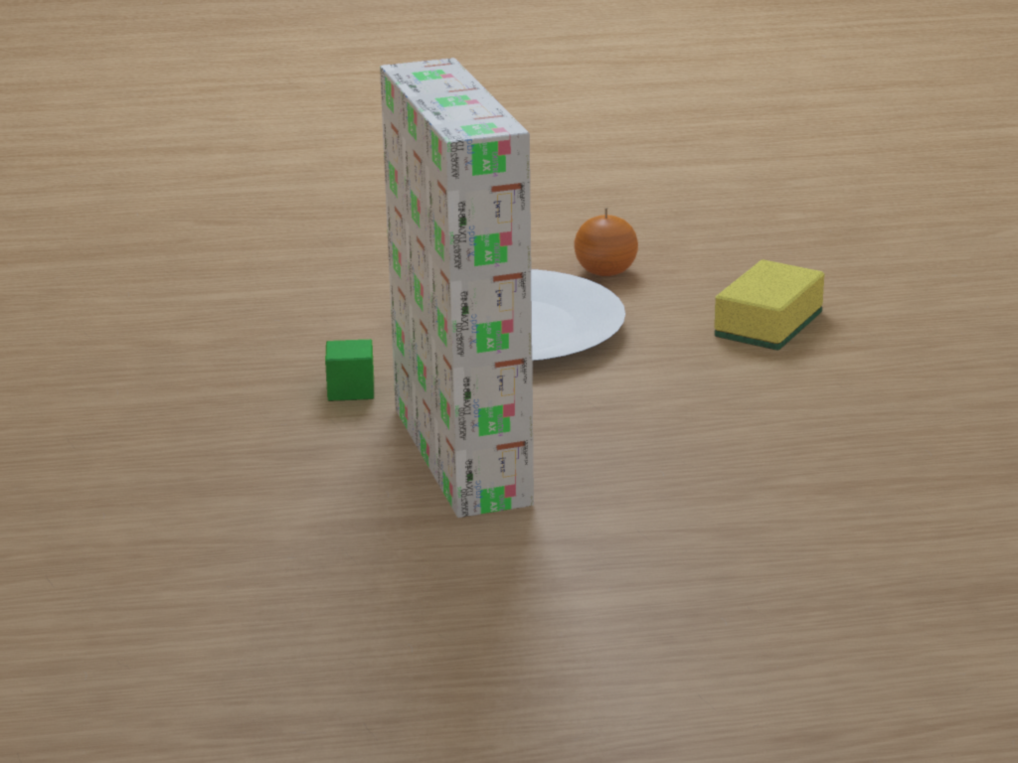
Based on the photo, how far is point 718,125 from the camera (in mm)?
2296

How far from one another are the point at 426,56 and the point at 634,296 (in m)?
0.831

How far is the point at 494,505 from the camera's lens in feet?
4.858

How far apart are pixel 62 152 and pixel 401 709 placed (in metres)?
1.181

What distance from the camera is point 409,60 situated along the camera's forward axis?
2555mm

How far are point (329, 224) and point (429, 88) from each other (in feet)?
1.935

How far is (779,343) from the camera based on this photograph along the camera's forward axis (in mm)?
1735

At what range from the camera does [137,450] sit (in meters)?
1.583

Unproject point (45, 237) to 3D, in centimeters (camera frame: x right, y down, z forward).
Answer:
(-47.3, -14.6, 200.7)

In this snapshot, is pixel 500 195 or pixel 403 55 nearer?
pixel 500 195

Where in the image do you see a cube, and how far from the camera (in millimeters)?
(349, 370), 1645 millimeters

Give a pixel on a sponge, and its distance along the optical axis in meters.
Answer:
[768, 304], 1.726 meters

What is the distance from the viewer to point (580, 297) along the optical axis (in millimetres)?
1820

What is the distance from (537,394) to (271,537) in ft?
1.006

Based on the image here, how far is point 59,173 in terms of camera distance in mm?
2182

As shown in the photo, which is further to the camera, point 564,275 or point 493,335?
point 564,275

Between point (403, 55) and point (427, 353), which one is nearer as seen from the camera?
point (427, 353)

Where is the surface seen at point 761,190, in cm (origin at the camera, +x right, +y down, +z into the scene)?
(26.9, -20.4, 210.0)

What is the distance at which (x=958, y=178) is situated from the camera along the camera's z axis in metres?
2.124
